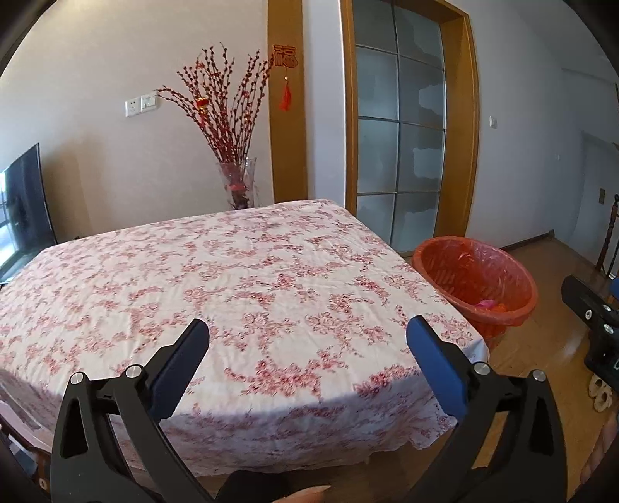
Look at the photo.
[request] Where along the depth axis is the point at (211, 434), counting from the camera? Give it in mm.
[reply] 177 mm
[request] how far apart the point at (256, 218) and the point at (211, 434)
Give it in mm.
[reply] 511 mm
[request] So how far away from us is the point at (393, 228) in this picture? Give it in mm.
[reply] 1740 mm
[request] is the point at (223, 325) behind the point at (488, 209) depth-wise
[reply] No
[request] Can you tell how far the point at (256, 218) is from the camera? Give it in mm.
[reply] 606 mm
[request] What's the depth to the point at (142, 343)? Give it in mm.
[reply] 227 mm
